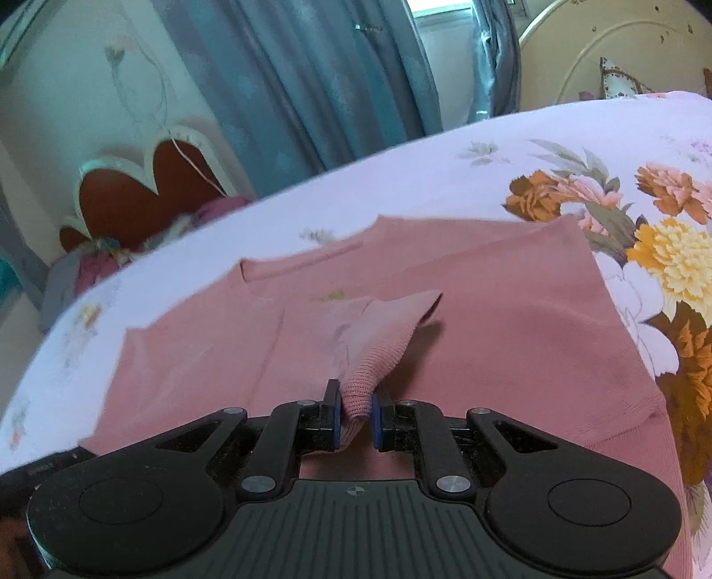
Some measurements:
How much farther the spot at [231, 78] is than the spot at [347, 180] from the camera: 0.522 metres.
In this photo, of the spot at [255, 177] and the spot at [119, 512], the one closer to the camera is the spot at [119, 512].
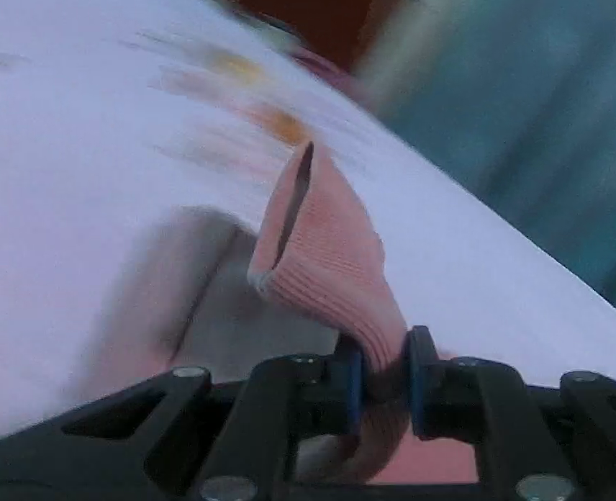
How much farther the spot at [611, 211] is than the sheet at [4, 152] from the camera: 0.979 metres.
In this photo, of the spot at [491, 188] and the spot at [120, 373], the one closer to the camera is the spot at [120, 373].
